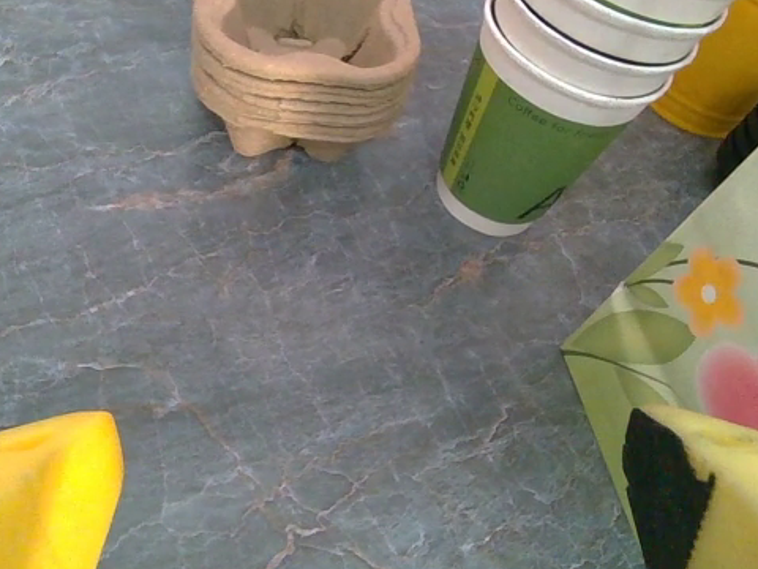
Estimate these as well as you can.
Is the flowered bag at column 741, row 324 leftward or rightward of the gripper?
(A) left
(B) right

B

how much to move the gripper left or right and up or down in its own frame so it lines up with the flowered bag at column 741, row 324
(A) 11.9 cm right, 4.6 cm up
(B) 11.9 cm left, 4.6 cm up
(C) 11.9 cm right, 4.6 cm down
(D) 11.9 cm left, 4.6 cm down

C

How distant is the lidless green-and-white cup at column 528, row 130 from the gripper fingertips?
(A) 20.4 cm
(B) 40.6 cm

A

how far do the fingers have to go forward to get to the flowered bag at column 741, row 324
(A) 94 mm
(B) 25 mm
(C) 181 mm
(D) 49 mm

A

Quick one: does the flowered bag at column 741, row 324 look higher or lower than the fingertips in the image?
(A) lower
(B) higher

B

